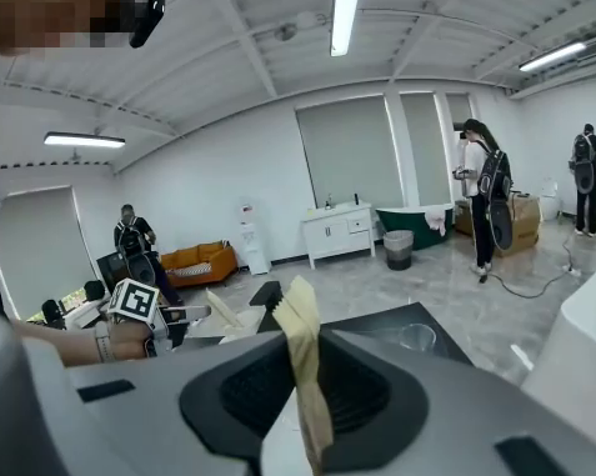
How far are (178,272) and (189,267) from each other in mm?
240

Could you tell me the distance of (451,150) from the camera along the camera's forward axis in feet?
8.396

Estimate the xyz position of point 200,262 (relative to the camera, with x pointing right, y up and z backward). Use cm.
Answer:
(-171.0, -43.3, -311.2)

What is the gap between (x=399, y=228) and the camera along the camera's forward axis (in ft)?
7.853

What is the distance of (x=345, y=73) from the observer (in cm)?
226.6

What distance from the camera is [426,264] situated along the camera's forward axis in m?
2.023

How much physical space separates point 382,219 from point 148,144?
4.386 meters

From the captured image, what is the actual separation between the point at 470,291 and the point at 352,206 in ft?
6.010

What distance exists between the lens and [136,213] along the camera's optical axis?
132.80 inches

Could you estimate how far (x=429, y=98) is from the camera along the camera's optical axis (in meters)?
2.420

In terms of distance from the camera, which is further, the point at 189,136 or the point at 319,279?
the point at 189,136

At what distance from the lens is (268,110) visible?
9.111 feet

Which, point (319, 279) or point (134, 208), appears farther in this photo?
point (134, 208)

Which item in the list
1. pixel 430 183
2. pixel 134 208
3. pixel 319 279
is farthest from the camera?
pixel 134 208

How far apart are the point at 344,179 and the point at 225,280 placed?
263.8 cm

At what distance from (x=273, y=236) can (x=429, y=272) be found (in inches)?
94.69

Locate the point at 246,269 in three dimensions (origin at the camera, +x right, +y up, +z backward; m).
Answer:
(-0.947, -0.574, -3.408)

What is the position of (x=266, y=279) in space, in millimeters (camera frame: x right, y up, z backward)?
(-476, -624, -2811)

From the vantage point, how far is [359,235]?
259.3 centimetres

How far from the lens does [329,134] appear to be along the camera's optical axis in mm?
2830

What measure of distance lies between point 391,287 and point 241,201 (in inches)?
96.70

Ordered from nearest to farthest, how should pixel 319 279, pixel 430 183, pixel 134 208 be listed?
pixel 319 279 → pixel 430 183 → pixel 134 208

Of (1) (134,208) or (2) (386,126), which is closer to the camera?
(2) (386,126)
